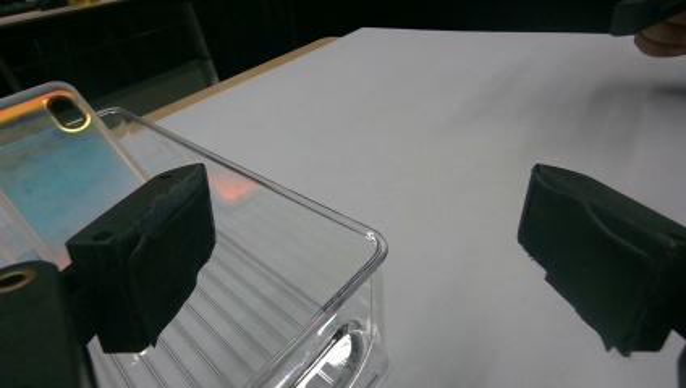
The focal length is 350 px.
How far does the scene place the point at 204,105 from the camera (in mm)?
450

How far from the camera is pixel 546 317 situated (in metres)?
0.166

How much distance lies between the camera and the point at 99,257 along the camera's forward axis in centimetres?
6.1

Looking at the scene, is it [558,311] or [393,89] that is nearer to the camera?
[558,311]

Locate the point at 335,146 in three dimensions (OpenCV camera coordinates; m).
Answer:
(-0.007, -0.044, 0.323)

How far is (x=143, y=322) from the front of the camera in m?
0.067

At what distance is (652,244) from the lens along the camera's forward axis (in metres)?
0.061

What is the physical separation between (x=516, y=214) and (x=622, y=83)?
0.854ft

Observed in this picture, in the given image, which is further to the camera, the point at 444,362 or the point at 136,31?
the point at 136,31

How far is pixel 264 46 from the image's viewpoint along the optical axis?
2.404 meters

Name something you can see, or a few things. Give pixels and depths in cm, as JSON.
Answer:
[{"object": "phone case", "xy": [55, 152], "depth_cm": 22.9}, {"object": "bin", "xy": [308, 243], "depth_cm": 22.6}]

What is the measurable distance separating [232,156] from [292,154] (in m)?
0.060

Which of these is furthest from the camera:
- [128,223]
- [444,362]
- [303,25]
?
[303,25]

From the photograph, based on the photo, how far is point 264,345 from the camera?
17.0 cm

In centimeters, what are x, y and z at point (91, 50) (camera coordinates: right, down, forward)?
(-107.7, -61.4, 148.9)

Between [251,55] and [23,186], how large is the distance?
7.752ft

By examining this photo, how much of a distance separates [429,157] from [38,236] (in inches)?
10.66

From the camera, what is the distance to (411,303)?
0.595 feet
